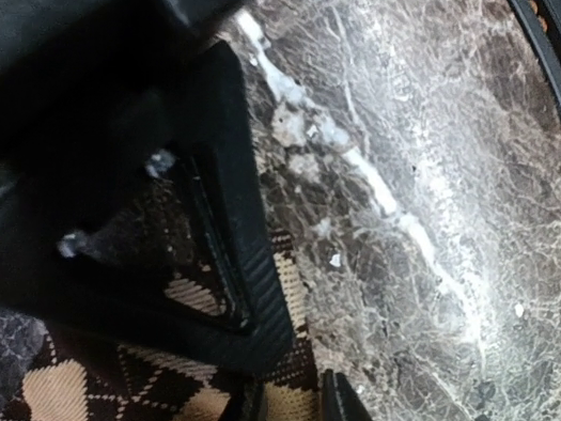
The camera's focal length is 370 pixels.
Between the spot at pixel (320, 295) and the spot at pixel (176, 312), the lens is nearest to the spot at pixel (176, 312).
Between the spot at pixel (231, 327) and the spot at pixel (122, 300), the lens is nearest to the spot at pixel (122, 300).
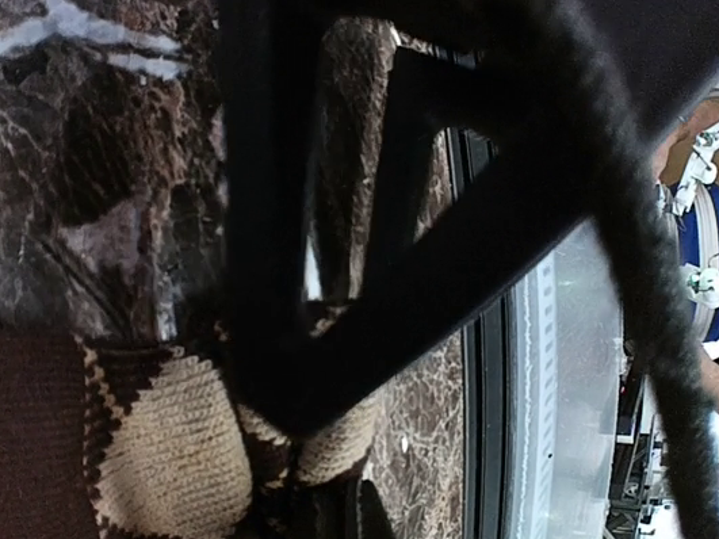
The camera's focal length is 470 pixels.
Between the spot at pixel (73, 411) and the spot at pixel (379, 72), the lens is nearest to the spot at pixel (73, 411).
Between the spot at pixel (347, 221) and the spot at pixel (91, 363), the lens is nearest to the spot at pixel (91, 363).
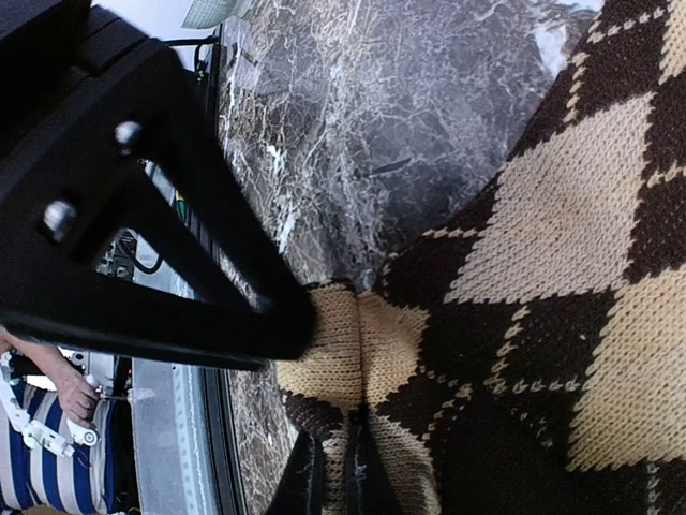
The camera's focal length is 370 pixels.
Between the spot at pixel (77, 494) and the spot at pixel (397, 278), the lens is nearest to the spot at pixel (397, 278).
